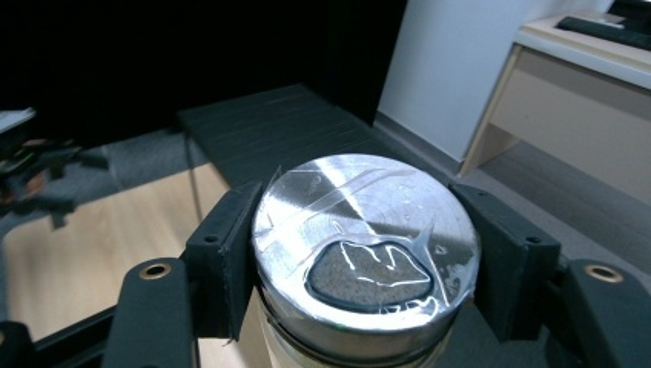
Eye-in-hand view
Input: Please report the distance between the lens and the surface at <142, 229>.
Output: ~517 millimetres
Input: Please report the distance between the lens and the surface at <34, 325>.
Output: ~399 millimetres
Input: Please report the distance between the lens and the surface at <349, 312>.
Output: ~67 millimetres
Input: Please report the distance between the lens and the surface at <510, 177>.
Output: ~1733 millimetres
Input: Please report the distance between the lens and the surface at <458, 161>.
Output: ~1685 millimetres
